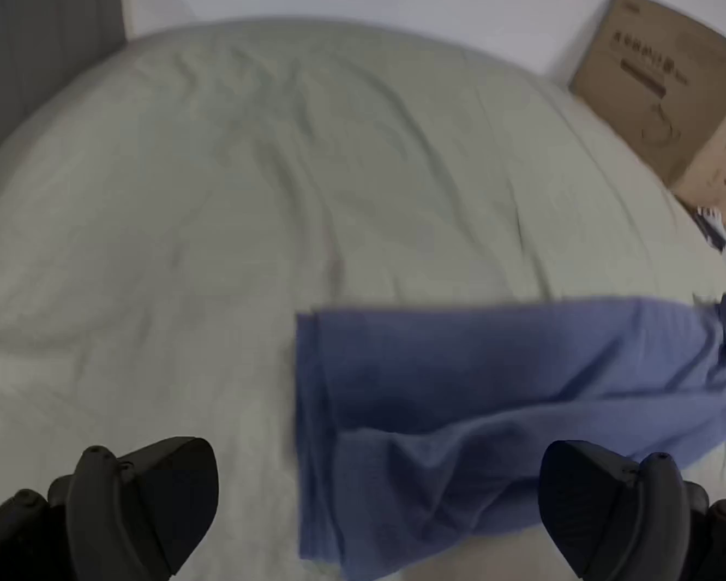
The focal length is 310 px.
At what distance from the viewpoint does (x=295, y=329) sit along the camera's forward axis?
168 millimetres

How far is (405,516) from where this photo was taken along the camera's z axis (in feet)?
0.384

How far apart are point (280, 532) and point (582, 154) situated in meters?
0.617

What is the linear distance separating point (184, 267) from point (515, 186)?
0.309 meters

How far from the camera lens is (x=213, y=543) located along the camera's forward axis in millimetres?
101

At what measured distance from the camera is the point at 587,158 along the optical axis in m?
0.408

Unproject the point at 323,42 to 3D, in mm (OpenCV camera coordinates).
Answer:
(-91, -524, 518)

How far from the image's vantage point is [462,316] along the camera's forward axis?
0.187m

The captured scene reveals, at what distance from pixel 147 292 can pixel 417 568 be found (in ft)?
0.708

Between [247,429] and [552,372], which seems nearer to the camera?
[247,429]

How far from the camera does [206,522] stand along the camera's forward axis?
0.217 ft

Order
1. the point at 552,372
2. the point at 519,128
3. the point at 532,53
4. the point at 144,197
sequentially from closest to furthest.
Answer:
the point at 552,372
the point at 144,197
the point at 519,128
the point at 532,53

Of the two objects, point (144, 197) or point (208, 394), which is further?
point (144, 197)

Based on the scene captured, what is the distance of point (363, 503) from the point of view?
0.118 metres

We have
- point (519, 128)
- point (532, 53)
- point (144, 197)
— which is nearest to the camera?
point (144, 197)

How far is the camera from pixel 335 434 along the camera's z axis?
13.9cm

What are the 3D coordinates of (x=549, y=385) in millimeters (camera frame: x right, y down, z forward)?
(119, 61, 169)

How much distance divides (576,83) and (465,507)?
132.0 centimetres

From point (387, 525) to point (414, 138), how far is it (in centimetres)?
33.3

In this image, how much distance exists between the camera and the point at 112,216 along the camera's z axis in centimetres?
19.4

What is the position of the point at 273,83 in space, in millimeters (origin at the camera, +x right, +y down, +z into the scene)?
(-125, -279, 349)

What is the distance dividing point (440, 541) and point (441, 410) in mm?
69

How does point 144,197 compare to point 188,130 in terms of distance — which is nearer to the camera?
point 144,197
